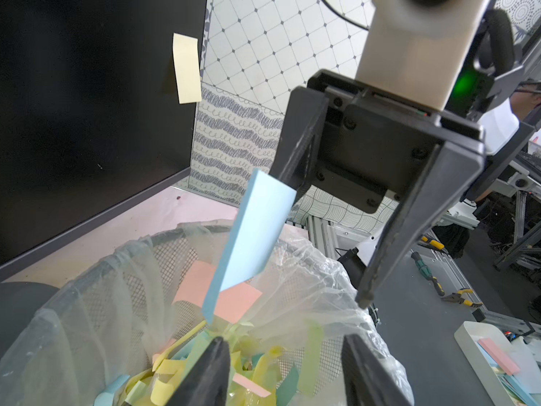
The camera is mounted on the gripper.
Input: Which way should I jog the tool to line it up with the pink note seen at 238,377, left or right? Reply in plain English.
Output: Should be left.
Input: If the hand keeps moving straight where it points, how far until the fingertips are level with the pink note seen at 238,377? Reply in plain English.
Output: The pink note seen at 238,377: 8.3 cm.
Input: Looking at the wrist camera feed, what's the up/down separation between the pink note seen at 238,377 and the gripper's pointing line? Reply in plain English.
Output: Shift 15.7 cm down to line up.
